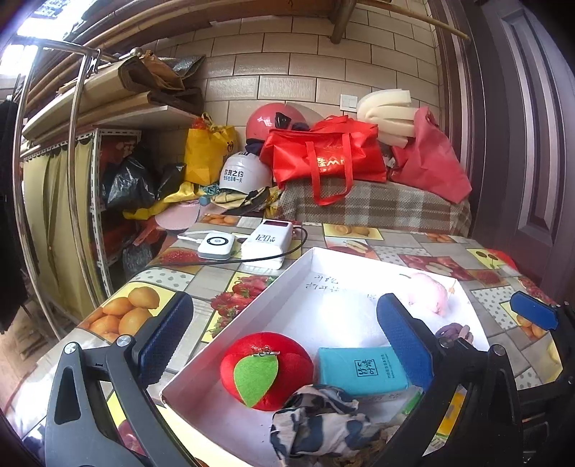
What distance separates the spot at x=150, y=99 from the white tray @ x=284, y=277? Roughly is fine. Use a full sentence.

The spot at x=150, y=99 and the white tray @ x=284, y=277 sit about 65 centimeters from each other.

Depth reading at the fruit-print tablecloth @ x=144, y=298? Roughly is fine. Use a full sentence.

In camera coordinates, the fruit-print tablecloth @ x=144, y=298 has a depth of 23 centimeters.

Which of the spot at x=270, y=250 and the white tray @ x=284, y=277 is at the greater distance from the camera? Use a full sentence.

Between the spot at x=270, y=250 and the white tray @ x=284, y=277, the greater distance from the camera belongs to the spot at x=270, y=250.

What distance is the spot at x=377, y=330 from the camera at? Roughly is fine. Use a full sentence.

In camera coordinates, the spot at x=377, y=330 has a depth of 22 centimeters.

